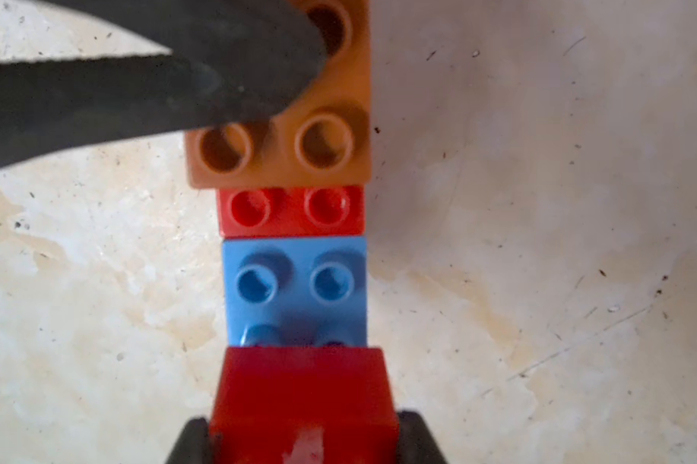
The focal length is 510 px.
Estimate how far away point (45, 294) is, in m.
0.204
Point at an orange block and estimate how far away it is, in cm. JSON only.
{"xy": [305, 148], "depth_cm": 8.9}
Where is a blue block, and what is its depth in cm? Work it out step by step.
Pixel: (295, 281)
Endpoints: (225, 291), (365, 291)
Apparent size = 365 - 225 = 140 px
True size ≈ 3.0 cm
Depth = focal length · true size / apparent size = 510 · 3.0 / 140 = 10.9 cm
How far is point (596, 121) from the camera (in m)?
0.179
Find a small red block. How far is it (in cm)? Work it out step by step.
Pixel: (255, 211)
Endpoints: (218, 214), (364, 210)
Apparent size = √((364 - 218)² + (214 - 210)²) = 146 px
True size ≈ 3.0 cm
Depth = focal length · true size / apparent size = 510 · 3.0 / 146 = 10.5 cm
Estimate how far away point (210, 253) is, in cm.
19.6
